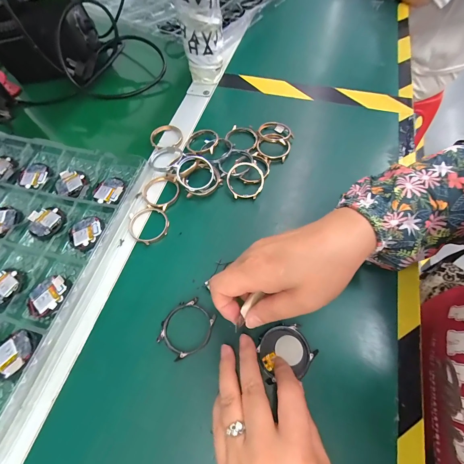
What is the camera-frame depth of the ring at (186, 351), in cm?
24.6
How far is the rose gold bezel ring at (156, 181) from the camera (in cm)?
32.0
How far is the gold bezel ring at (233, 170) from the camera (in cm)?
31.8
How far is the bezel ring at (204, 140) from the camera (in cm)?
35.5
